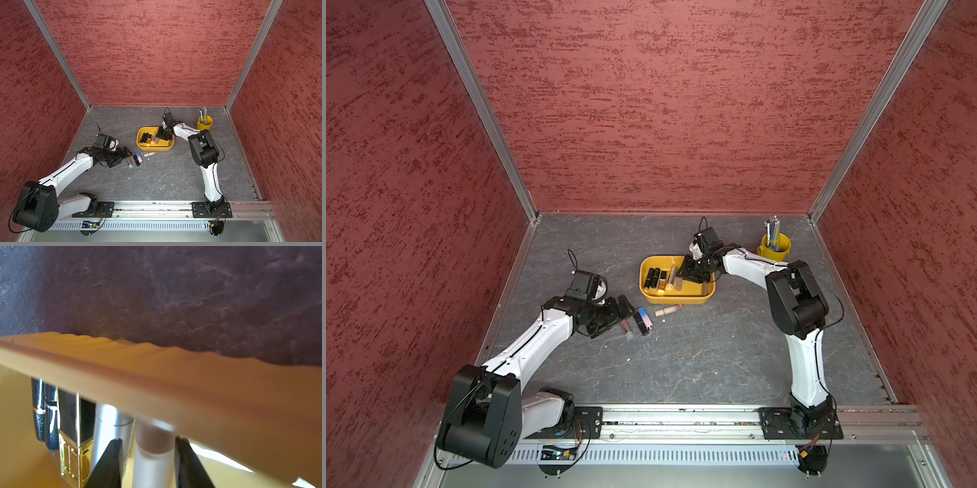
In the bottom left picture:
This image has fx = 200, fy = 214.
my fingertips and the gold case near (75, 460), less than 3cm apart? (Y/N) N.
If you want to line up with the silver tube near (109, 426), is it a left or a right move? Left.
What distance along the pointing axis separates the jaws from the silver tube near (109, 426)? 12mm.
